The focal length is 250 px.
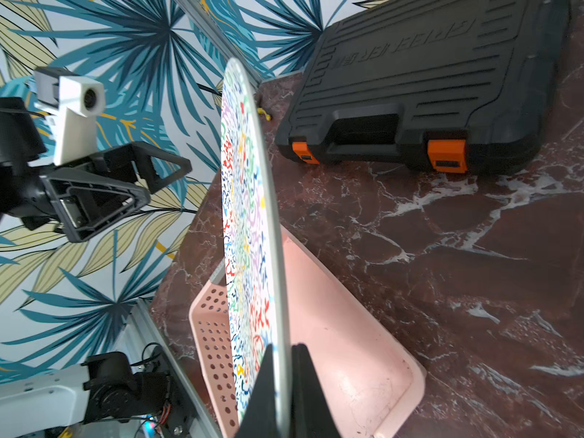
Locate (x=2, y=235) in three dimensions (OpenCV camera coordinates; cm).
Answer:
(-60.4, 3.2, 49.4)

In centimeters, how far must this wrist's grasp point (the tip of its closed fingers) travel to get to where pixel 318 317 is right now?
27.9

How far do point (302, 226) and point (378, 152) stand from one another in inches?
6.82

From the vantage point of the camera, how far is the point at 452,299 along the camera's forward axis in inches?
11.00

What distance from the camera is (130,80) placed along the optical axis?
1.940ft

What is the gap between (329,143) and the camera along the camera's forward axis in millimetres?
403

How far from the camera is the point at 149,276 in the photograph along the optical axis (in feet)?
2.37

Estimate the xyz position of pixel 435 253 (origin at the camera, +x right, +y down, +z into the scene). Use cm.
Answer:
(17.5, 3.9, 30.5)

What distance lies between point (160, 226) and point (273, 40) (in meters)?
0.57

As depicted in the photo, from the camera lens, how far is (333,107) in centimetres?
39.7

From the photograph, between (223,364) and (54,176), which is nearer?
(54,176)

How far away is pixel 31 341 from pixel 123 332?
0.607 ft

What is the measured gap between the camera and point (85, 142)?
10.47 inches

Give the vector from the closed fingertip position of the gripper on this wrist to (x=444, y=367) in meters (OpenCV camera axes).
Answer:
(0.159, 0.094, 0.166)

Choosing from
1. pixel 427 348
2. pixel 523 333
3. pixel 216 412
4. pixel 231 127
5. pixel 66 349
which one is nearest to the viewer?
pixel 231 127

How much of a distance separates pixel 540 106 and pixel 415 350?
0.851 feet

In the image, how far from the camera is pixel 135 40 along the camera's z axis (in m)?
0.58

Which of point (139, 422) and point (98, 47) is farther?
point (98, 47)

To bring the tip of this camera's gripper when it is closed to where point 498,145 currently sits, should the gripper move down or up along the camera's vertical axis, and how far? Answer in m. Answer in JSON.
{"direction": "up", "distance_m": 0.117}

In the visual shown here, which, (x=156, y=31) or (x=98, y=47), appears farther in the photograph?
(x=156, y=31)

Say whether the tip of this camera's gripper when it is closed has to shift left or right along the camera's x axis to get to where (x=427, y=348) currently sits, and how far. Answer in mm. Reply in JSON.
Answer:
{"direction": "right", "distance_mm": 150}

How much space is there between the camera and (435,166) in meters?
0.31

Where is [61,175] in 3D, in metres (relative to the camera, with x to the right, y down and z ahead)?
(-0.208, -0.037, 0.215)

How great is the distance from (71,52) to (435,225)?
76.3cm

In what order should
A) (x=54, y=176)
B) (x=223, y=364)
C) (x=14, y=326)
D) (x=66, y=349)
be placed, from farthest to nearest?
(x=66, y=349) → (x=14, y=326) → (x=223, y=364) → (x=54, y=176)

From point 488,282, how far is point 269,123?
21.71 inches

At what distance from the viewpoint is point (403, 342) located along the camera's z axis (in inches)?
11.45
